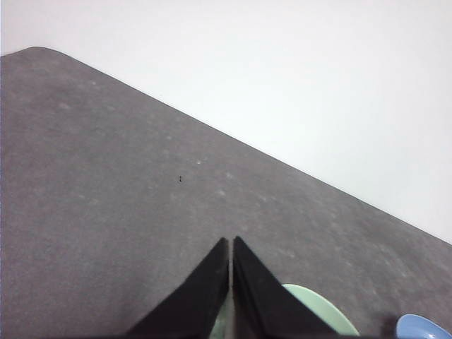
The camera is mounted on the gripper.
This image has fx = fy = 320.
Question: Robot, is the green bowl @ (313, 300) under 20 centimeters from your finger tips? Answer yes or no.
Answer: No.

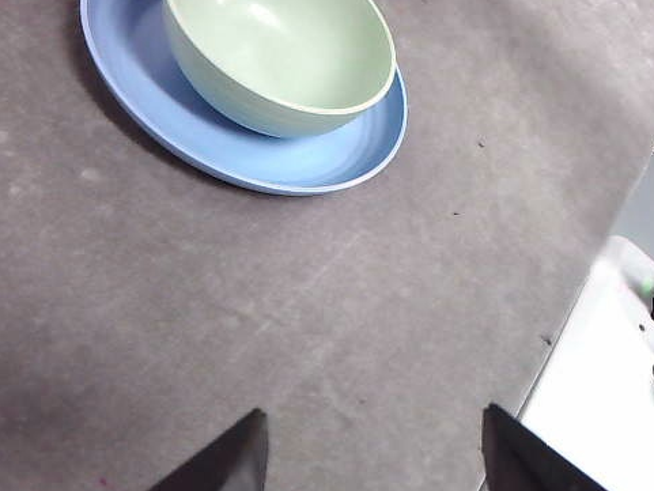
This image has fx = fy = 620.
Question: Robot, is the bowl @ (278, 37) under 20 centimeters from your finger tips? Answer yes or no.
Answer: No.

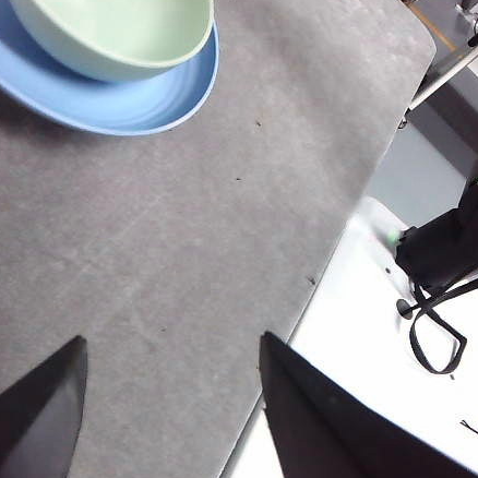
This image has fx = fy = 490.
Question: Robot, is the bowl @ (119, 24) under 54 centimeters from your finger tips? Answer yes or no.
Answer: Yes.

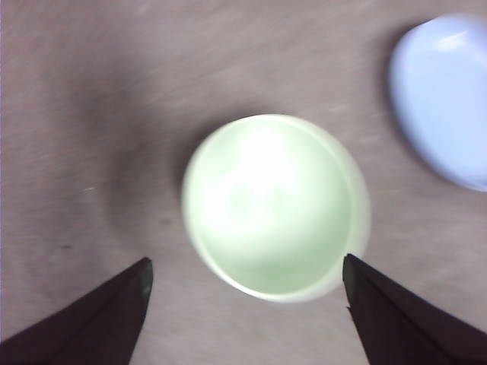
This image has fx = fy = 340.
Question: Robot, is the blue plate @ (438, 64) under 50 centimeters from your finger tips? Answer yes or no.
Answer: Yes.

